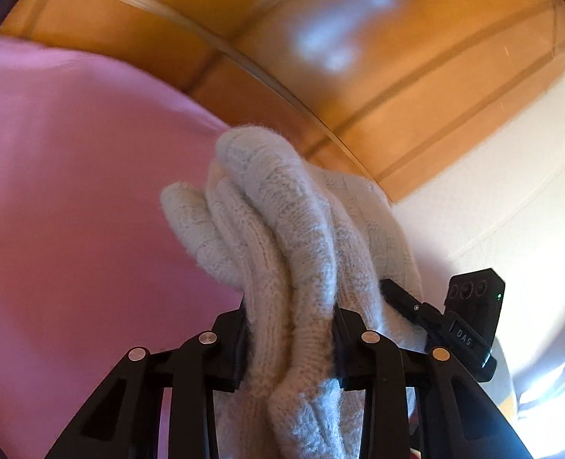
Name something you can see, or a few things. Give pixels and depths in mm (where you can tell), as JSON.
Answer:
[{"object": "white wall", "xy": [502, 189]}, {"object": "pink bed cover", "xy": [77, 189]}, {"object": "cream knitted garment", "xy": [274, 208], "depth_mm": 99}]

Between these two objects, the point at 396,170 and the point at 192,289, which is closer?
the point at 192,289

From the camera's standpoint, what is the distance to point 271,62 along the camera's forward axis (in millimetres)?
377

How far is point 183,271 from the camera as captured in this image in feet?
0.678

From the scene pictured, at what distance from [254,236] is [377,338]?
0.211 ft

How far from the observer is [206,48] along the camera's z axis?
31.2cm

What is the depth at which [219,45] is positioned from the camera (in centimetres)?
31.5

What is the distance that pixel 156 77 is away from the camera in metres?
0.322

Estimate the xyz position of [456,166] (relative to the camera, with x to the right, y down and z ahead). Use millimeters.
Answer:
(865, -318, 921)

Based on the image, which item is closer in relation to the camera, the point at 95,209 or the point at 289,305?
the point at 289,305

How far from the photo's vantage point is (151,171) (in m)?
0.239

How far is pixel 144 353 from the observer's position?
0.064 metres

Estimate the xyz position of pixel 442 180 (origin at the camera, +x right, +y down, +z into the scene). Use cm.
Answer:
(79.7, -25.2, 97.3)

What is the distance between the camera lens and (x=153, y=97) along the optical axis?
300 millimetres

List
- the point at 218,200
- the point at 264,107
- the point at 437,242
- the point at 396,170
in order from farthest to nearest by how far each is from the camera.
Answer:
the point at 437,242 > the point at 396,170 > the point at 264,107 > the point at 218,200

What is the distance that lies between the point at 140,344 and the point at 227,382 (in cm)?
12.2

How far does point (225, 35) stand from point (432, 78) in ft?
1.780

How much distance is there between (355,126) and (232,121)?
1.095 ft
